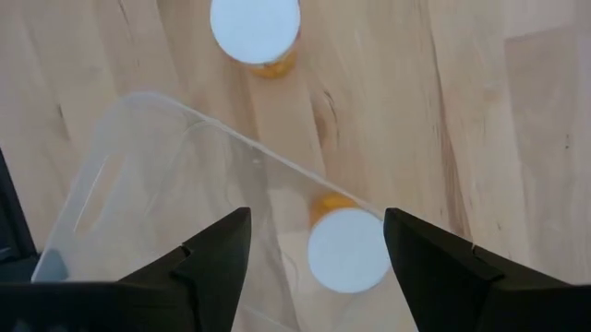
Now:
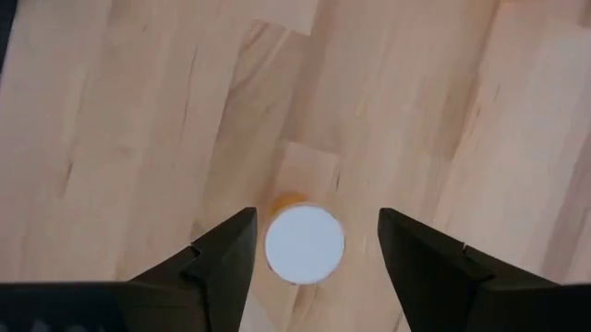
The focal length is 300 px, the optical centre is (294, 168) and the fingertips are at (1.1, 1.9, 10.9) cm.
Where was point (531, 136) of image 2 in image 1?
out of view
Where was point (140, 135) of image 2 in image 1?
[98, 51]
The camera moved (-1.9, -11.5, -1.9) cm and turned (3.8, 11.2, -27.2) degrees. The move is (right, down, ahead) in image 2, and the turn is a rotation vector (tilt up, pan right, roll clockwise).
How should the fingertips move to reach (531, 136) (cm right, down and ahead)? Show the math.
Match in image 1: out of view, so can't triangulate
Depth by eye ≈ 24.8 cm
Right of the camera ≈ 19.9 cm
Down from the camera ≈ -2.8 cm
From the fingertips = (right, down, depth) − fingertips = (19.9, -2.8, 24.8) − (1.1, 1.9, 10.9) = (18.8, -4.7, 13.9) cm
Between the fingers? no
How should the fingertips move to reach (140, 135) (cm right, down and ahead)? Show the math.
Match in image 1: (98, 51)
Lens distortion: small
With the camera's turn undone = (98, 51) rotated by (-3.8, -11.2, 27.2) degrees = (97, -39)
Disparity in y = -39 − 135 = -174 px
Pixels from centre = -39 − 168 = -207 px
Depth = (focal length × move down − pixels from centre × move ahead) ÷ disparity = (300 × (-11.5) − (-207) × (-1.9)) ÷ (-174) = (-3450 − 393.3) ÷ (-174) = -3843.3 ÷ (-174) = 22.1 cm
Right of the camera = (x − centre x) × depth ÷ focal length = (140 − 294) × 22.1 ÷ 300 = -11.3 cm
Down from the camera = (y − centre y) × depth ÷ focal length = (135 − 168) × 22.1 ÷ 300 = -2.4 cm
From the fingertips = (right, down, depth) − fingertips = (-11.3, -2.4, 22.1) − (1.1, 1.9, 10.9) = (-12.4, -4.3, 11.2) cm
Between the fingers? no
